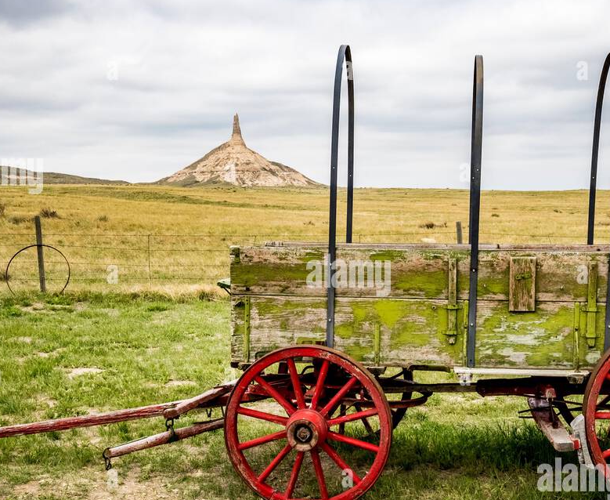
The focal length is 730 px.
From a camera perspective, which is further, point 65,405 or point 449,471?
point 65,405

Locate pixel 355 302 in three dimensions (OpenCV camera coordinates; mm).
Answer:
(375, 383, 5365)

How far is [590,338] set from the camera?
5.06 m

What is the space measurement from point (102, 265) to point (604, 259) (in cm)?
1817

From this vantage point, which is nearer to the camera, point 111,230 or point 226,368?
point 226,368

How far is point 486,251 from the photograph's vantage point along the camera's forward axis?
5285mm

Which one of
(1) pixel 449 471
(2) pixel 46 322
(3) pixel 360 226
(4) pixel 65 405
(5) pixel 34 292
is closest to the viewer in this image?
(1) pixel 449 471

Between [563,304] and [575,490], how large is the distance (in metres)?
1.52

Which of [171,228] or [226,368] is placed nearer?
[226,368]

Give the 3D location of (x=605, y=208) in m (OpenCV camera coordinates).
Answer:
(26.82, -3.75, 64.64)

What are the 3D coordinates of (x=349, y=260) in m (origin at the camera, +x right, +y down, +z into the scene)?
(0.33, 0.08, 5.38)

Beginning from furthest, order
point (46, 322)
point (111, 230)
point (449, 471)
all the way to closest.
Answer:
point (111, 230) → point (46, 322) → point (449, 471)

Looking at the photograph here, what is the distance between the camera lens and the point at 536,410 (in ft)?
18.2

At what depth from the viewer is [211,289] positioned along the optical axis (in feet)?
54.0

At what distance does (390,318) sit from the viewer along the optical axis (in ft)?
17.5

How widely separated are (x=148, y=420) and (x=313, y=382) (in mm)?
2751

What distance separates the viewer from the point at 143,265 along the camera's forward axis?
22.8 m

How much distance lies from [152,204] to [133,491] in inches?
2422

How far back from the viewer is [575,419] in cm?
587

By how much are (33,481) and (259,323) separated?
2.50 metres

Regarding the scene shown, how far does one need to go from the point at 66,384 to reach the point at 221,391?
394cm

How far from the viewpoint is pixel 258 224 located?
48.7 metres

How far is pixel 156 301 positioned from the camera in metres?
15.6
